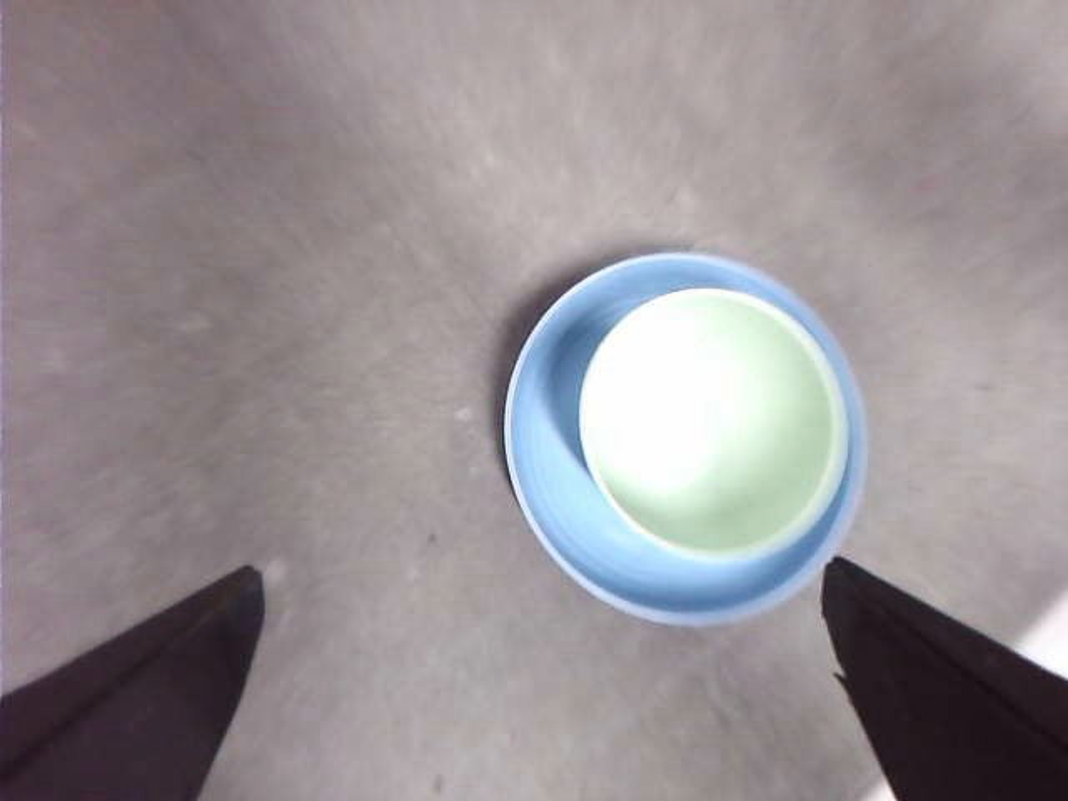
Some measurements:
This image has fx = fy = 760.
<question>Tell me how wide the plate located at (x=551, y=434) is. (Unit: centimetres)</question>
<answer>Roughly 20.3 centimetres</answer>
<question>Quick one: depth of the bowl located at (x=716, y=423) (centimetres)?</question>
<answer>Roughly 43.6 centimetres</answer>
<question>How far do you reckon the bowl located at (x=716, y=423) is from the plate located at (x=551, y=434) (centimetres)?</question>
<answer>Roughly 9.7 centimetres</answer>
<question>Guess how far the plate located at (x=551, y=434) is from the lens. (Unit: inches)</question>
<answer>Roughly 16.5 inches</answer>
